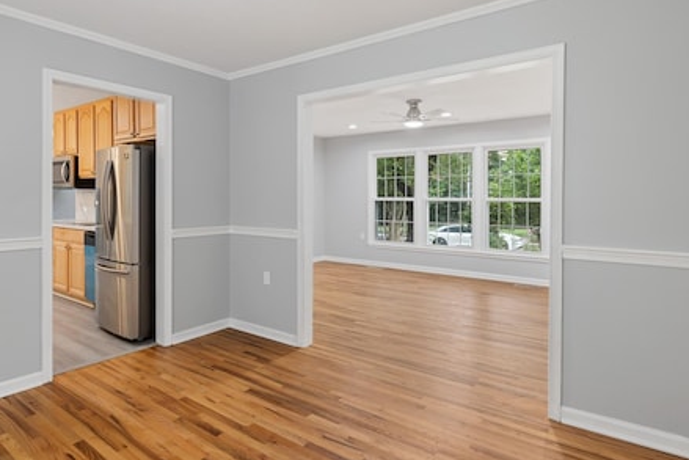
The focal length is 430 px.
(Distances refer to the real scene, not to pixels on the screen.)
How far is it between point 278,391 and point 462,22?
280 centimetres

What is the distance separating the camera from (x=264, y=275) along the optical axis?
4064 mm

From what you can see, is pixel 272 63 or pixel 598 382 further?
pixel 272 63

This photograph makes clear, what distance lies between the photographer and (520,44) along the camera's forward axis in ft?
9.06

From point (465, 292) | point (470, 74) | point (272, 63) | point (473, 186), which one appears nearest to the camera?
point (470, 74)

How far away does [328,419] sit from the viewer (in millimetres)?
2635

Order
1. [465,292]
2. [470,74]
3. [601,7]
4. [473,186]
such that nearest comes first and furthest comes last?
[601,7]
[470,74]
[465,292]
[473,186]

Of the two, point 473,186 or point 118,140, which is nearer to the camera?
point 118,140

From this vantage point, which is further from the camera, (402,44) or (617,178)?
(402,44)

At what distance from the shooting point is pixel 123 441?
2.28m

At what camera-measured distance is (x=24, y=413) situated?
8.19ft

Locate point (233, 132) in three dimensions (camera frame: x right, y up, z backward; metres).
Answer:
(-1.13, 0.98, -4.21)

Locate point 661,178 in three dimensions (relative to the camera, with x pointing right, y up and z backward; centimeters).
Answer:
(165, 28, -245)

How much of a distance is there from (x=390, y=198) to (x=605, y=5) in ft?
19.3

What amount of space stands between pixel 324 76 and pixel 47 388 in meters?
3.13

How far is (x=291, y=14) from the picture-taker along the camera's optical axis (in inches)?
112

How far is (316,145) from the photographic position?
881 centimetres

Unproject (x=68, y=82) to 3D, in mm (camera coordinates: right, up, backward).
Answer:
(-2039, 1087, -2932)

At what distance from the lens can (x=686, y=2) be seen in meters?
2.33

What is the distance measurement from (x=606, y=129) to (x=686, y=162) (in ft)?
1.29

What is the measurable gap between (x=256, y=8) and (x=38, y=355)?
282cm

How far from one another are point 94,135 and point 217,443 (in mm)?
4014

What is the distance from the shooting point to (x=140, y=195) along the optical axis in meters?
3.76
